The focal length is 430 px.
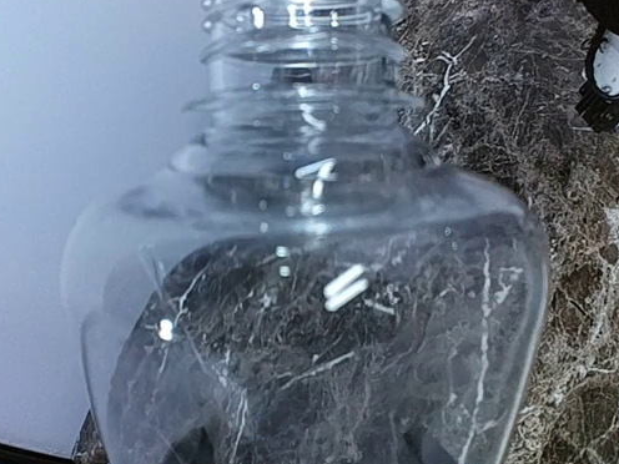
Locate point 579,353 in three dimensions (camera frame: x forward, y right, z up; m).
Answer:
(0.255, 0.192, -0.088)

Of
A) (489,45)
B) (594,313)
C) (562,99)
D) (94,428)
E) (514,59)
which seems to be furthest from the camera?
(94,428)

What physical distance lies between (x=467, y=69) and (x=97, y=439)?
0.700 metres

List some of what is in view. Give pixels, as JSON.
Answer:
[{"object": "bottle", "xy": [308, 288]}]

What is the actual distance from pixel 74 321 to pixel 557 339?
62.1cm

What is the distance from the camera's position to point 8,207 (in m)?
0.486

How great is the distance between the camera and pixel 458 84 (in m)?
0.432

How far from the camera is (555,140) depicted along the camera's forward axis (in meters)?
0.335

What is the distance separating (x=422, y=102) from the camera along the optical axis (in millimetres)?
433

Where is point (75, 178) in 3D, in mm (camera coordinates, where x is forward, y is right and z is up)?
(552, -338, 74)

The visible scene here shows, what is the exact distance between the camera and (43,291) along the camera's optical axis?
53.8 centimetres

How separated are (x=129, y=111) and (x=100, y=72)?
0.076 m

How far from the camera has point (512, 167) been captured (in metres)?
0.352

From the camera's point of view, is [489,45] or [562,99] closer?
[562,99]

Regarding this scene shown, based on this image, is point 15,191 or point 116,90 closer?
point 15,191

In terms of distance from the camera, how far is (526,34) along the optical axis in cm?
40.2

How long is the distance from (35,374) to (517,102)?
2.398 feet

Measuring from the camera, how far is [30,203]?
50.8 centimetres
